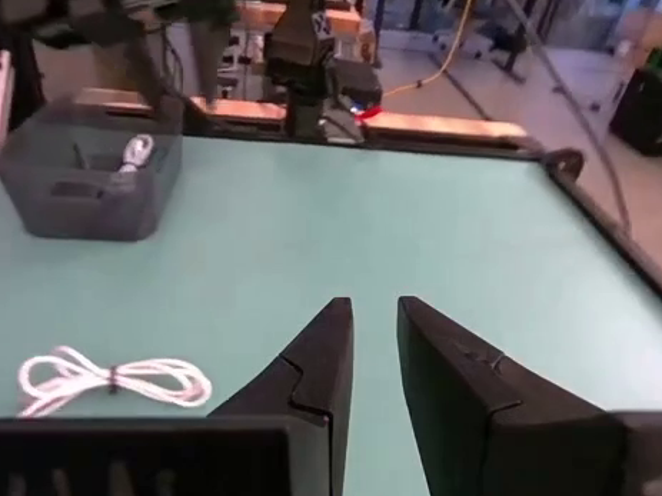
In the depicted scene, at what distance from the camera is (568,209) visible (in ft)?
1.94

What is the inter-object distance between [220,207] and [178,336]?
7.44 inches

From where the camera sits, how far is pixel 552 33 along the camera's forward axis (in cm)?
450.2

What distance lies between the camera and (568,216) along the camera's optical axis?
0.58 metres

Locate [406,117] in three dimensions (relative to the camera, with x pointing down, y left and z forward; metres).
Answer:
(-0.219, -0.128, 0.775)

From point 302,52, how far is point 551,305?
0.40 metres

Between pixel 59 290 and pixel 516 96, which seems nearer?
pixel 59 290

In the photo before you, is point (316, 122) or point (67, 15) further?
point (316, 122)

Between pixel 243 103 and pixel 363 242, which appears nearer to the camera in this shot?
pixel 363 242

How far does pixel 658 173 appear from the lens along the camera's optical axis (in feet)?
9.10

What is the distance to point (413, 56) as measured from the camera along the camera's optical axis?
13.839 feet

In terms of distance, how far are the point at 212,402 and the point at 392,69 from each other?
3.89 meters

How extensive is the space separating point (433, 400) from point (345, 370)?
16 millimetres

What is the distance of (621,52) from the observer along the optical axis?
179.85 inches

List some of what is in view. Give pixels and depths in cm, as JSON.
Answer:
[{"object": "dark bin", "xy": [86, 175], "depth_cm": 40.2}]

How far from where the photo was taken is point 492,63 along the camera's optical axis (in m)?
4.47

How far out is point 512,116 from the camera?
3338 mm

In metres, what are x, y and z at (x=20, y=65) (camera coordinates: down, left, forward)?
(-0.221, 0.375, 0.560)
